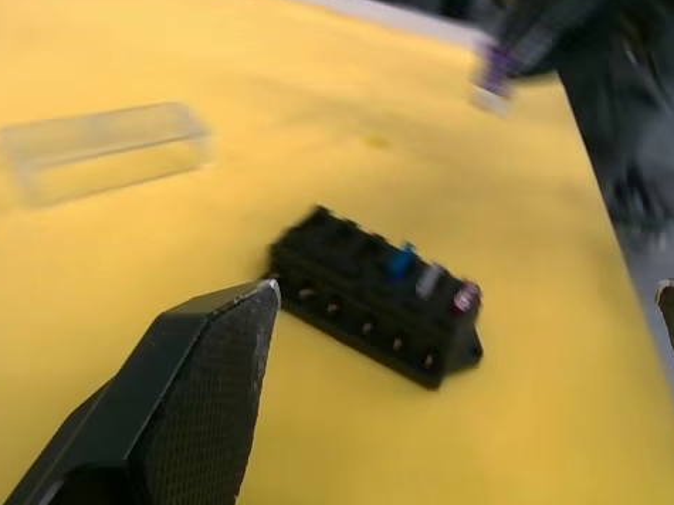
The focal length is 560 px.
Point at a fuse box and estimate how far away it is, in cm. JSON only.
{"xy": [378, 295], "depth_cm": 22.1}
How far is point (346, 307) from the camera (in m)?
0.23
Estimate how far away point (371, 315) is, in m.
0.23
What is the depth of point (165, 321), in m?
0.07
